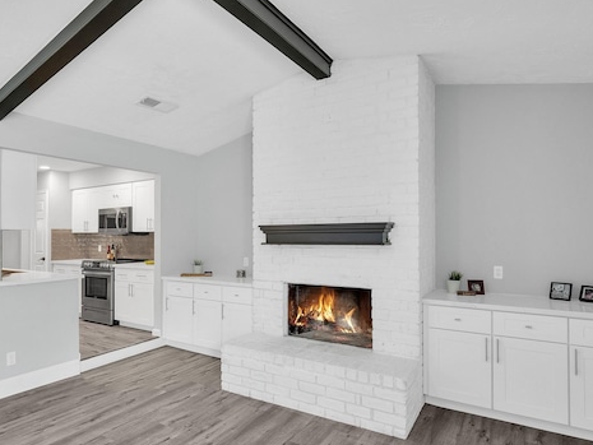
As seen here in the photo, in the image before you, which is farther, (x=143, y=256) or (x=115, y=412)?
(x=143, y=256)

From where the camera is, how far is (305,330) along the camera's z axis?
3.97 m

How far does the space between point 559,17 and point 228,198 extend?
3.79 metres

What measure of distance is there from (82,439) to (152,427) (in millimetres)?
478

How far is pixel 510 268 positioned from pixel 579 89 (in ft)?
5.26

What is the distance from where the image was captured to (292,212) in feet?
12.8

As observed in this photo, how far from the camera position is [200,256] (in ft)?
18.1

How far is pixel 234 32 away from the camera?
10.00 ft

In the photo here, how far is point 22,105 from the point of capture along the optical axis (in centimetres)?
341

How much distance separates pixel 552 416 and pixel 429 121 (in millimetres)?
2506

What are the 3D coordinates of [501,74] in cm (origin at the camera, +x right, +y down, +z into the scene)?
(173, -125, 359)

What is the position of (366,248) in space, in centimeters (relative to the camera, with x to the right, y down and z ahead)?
(60, 23, 355)

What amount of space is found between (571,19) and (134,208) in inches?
221

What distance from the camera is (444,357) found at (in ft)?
10.9

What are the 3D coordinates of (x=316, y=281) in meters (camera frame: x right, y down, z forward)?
(0.18, 0.55, 3.76)

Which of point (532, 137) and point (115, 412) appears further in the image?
point (532, 137)

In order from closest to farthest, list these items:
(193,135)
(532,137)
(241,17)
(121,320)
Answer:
(241,17) → (532,137) → (193,135) → (121,320)

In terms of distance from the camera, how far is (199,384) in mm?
3759

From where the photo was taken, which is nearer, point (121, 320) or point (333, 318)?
point (333, 318)

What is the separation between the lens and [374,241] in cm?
334

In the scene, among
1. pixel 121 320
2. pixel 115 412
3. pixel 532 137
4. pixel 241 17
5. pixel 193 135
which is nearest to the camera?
pixel 241 17

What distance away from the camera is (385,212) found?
11.4ft

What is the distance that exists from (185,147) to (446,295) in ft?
11.7
